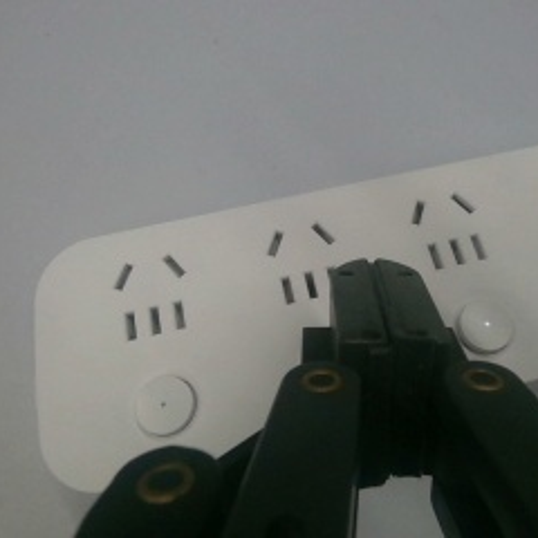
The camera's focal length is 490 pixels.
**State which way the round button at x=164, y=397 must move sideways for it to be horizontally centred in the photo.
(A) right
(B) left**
(A) right

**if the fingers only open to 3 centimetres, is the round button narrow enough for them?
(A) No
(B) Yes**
(B) Yes

